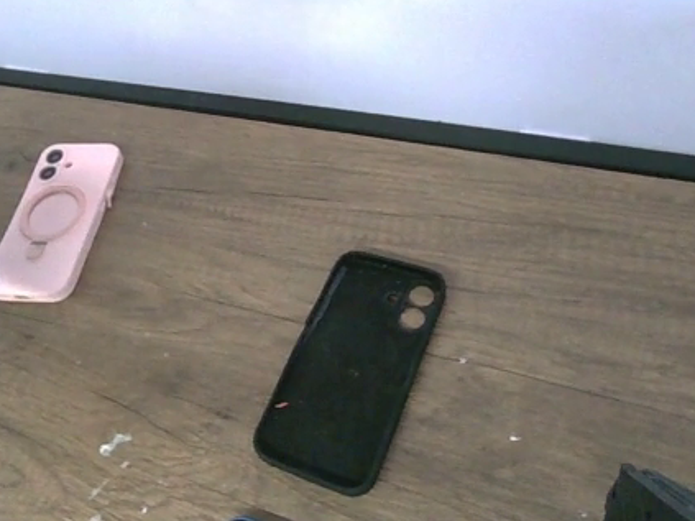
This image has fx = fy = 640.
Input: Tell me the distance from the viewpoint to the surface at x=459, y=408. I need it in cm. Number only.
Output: 37.7
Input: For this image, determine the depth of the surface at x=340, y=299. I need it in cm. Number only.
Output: 42.3
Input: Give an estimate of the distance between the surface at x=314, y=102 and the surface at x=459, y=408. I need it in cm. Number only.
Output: 30.3
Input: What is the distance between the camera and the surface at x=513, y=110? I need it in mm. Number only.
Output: 498
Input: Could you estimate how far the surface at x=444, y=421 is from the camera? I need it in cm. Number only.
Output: 37.3
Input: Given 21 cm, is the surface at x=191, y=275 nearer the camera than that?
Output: No.
